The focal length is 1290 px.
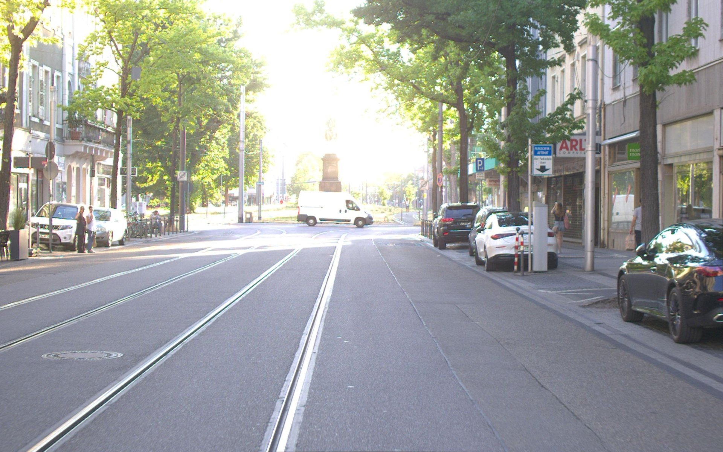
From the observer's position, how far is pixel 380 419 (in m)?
9.20

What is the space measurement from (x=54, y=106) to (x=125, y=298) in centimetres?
4025

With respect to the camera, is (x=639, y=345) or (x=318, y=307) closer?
(x=639, y=345)

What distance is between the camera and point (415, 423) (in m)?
9.08

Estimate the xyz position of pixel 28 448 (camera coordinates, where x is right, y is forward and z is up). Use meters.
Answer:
(-2.05, 8.00, -1.40)

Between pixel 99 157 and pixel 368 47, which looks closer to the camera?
pixel 368 47

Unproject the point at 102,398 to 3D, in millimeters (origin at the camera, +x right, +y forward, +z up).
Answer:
(-2009, 10088, -1377)

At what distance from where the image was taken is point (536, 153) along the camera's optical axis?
3815 centimetres

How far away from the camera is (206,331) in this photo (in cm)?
1548

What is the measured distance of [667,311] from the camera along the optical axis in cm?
1792

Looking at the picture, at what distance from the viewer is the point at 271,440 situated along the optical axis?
8.38m

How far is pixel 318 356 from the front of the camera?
13.2 m

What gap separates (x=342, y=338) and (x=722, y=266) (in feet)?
14.4

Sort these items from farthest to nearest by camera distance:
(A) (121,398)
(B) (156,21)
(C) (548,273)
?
(B) (156,21)
(C) (548,273)
(A) (121,398)

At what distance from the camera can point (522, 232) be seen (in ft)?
106

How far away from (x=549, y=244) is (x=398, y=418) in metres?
22.0

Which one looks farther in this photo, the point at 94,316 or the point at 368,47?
the point at 368,47

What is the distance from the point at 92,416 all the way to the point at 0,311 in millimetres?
9265

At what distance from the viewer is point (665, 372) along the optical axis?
41.3ft

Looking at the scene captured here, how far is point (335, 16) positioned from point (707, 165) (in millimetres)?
24225

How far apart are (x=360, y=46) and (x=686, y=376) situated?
44.3 meters

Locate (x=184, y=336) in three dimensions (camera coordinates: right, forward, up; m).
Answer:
(-2.02, 14.94, -1.32)

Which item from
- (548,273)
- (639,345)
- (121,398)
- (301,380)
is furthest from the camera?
(548,273)
